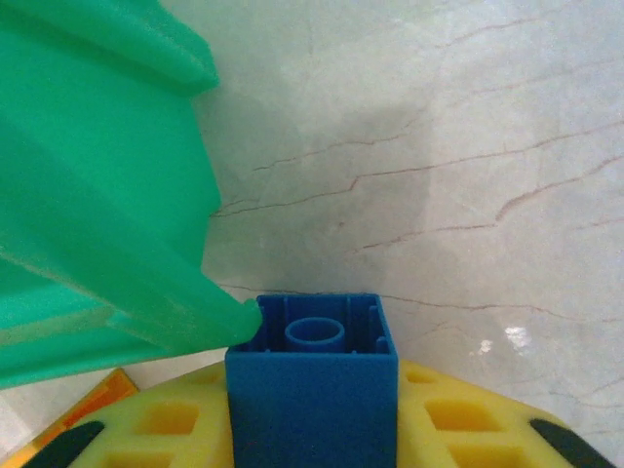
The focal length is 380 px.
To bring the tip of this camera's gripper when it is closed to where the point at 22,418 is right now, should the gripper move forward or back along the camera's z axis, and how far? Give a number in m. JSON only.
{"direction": "forward", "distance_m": 0.031}

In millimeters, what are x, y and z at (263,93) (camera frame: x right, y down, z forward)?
(-10, -34, 92)

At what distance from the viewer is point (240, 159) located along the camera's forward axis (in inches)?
3.77

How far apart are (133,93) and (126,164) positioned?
1.5 centimetres

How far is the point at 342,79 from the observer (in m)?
0.088

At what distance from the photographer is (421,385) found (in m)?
0.074

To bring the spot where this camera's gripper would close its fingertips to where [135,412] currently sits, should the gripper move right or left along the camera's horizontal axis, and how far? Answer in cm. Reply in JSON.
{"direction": "left", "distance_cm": 3.1}

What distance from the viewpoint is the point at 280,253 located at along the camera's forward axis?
0.099m

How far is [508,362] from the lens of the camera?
0.314 feet

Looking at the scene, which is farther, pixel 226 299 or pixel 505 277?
pixel 505 277

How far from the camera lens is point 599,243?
87mm

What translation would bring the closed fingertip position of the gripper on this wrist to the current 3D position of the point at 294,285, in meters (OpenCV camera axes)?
(-0.005, -0.022, 0.008)

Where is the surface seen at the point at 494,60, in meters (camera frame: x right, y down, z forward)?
(0.041, -0.038, 0.083)

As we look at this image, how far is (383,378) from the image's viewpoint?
0.067 meters

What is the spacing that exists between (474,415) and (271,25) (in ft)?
0.301

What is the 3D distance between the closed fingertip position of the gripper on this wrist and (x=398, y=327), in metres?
0.025

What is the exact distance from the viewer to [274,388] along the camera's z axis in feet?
0.228

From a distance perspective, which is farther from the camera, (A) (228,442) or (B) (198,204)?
(B) (198,204)

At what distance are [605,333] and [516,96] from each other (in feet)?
0.198

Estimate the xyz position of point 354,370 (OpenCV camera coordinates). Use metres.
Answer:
(0.008, 0.024, 0.067)

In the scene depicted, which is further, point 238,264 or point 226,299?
point 238,264

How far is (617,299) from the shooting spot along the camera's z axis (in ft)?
0.292

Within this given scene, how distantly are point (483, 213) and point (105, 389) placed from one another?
0.375ft

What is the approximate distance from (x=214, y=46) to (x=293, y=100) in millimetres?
23

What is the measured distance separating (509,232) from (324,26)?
6.4 centimetres
